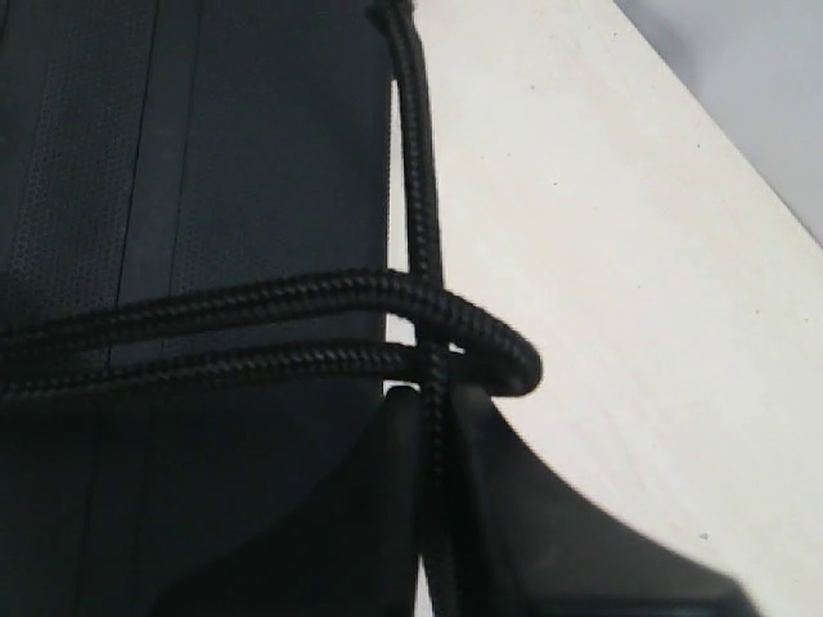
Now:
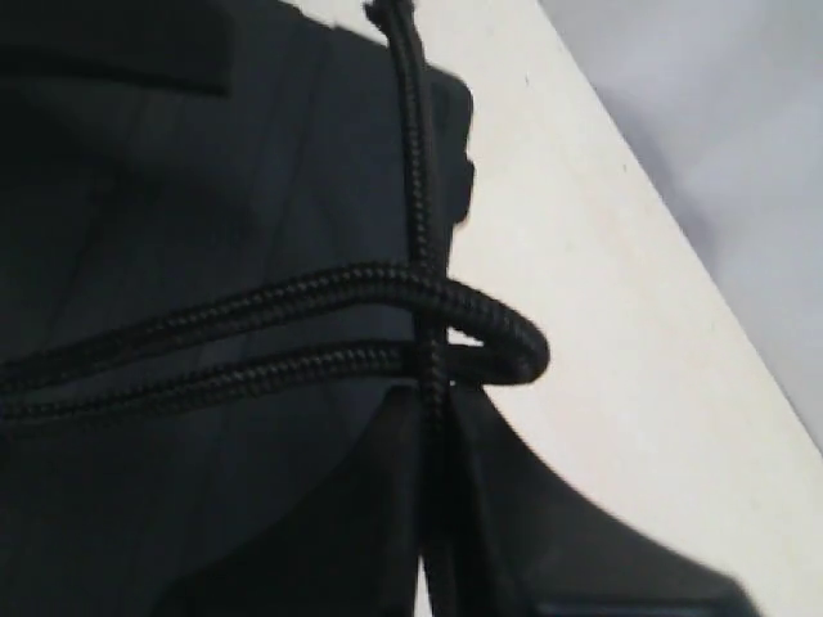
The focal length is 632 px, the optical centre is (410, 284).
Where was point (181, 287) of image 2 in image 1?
[90, 191]
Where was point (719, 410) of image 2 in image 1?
[716, 234]
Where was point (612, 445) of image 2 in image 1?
[606, 288]
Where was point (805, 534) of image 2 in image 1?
[819, 343]
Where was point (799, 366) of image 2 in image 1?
[796, 174]
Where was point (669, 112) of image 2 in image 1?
out of view
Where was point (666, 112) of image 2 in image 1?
out of view
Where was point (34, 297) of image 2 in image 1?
out of view
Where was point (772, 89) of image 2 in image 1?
out of view
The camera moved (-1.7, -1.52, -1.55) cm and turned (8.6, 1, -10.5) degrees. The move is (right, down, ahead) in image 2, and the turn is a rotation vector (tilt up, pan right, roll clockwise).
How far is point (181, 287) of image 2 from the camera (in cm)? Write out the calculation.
Match in image 1: (90, 191)
Lens distortion: small
Without the rotation = (90, 191) rotated by (-8.6, -1, 10.5) degrees = (95, 229)
Disparity in x = 95 - 181 = -86 px
Pixels from centre = 95 - 410 = -315 px
Depth = (focal length * move right - pixels from centre * move ahead) / disparity = (632 * (-1.7) - (-315) * (-1.55)) / (-86) = (-1074.4 - 488.25) / (-86) = -1562.65 / (-86) = 18.2 cm
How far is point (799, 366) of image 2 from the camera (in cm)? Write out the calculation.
Match in image 1: (796, 174)
Lens distortion: small
Without the rotation = (796, 174) rotated by (-8.6, -1, 10.5) degrees = (783, 340)
Disparity in y = 340 - 366 = -26 px
Pixels from centre = 340 - 284 = 56 px
Depth = (focal length * move down - pixels from centre * move ahead) / disparity = (632 * (-1.52) - 56 * (-1.55)) / (-26) = (-960.64 - (-86.8)) / (-26) = -873.84 / (-26) = 33.6 cm
